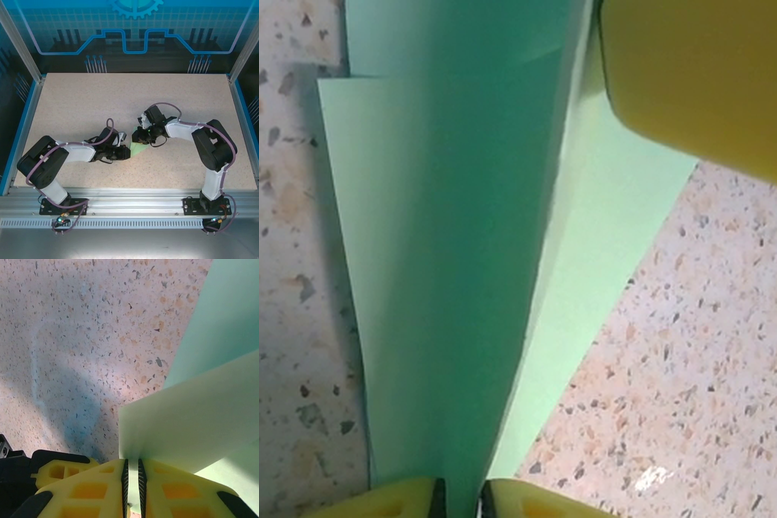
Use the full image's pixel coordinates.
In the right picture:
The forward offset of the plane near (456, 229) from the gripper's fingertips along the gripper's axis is 1.4 centimeters.
